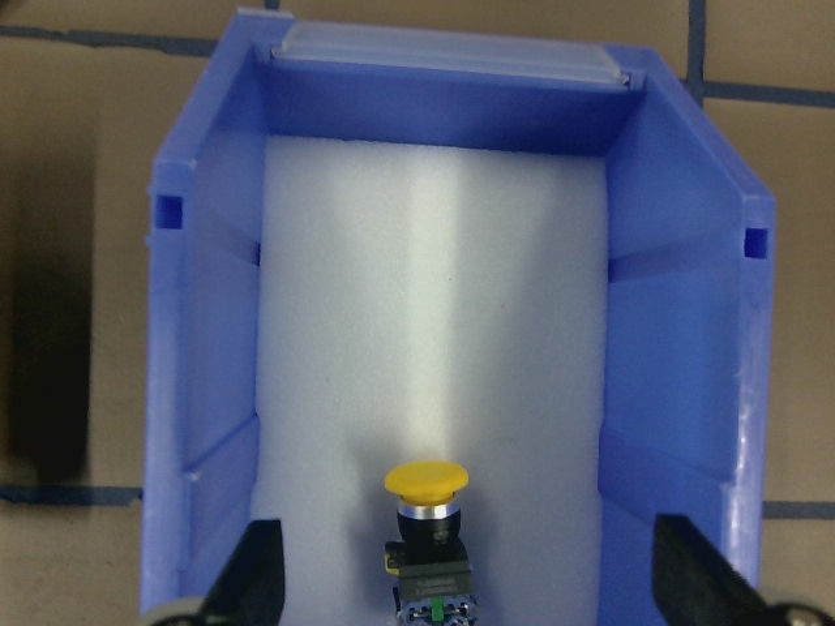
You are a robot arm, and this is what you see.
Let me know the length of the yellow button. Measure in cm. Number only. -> 3.8
